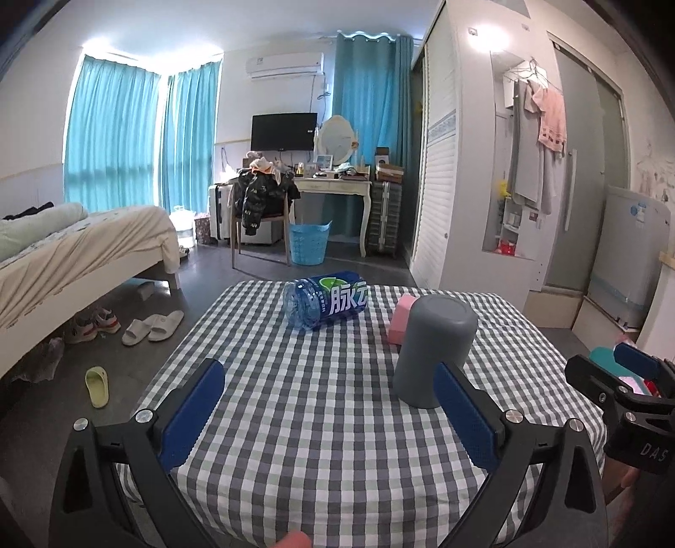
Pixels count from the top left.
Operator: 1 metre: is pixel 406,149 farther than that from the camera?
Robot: yes
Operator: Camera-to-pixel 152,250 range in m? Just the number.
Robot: 1.29
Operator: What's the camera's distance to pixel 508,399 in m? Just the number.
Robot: 0.23
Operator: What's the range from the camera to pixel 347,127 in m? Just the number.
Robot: 2.26
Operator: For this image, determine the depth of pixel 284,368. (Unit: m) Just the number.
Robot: 0.29
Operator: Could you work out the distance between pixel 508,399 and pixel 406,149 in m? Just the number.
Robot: 2.63
